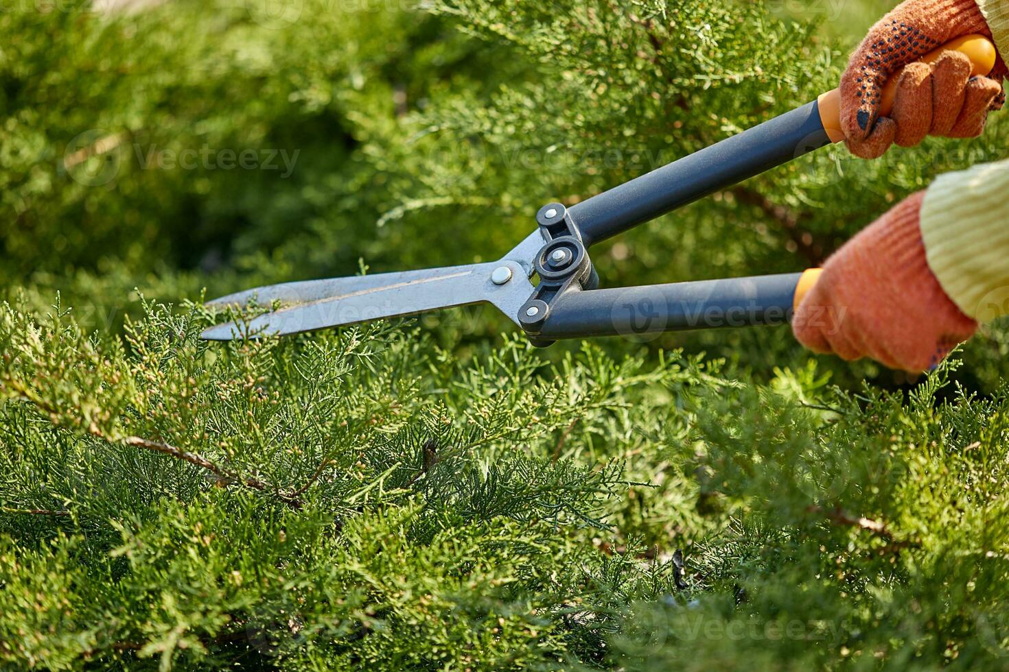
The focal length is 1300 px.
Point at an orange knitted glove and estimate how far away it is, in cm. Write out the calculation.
Pixel: (883, 298)
Edge pixels: (816, 351), (927, 264)
Apparent size = √((927 − 816)² + (351 − 264)²) = 141 px
Actual size ≈ 8.2 cm
Distance = focal length × actual size / apparent size = 1300 × 8.2 / 141 = 75.6 cm
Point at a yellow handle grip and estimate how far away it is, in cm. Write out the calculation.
Pixel: (963, 45)
Edge pixels: (821, 120), (991, 43)
Apparent size = √((991 − 821)² + (120 − 43)²) = 187 px
Actual size ≈ 12.9 cm
Distance = focal length × actual size / apparent size = 1300 × 12.9 / 187 = 89.7 cm
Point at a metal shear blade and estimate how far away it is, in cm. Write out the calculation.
Pixel: (384, 294)
Edge pixels: (205, 330), (532, 273)
Apparent size = √((532 − 205)² + (330 − 273)²) = 332 px
Actual size ≈ 24.3 cm
Distance = focal length × actual size / apparent size = 1300 × 24.3 / 332 = 95.2 cm
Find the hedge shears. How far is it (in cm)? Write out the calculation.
Pixel: (572, 241)
Edge pixels: (209, 337), (990, 72)
Apparent size = √((990 − 209)² + (337 − 72)²) = 825 px
Actual size ≈ 57.6 cm
Distance = focal length × actual size / apparent size = 1300 × 57.6 / 825 = 90.8 cm
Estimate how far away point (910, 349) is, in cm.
75.5
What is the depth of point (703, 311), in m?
0.811
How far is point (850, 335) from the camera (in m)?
0.767
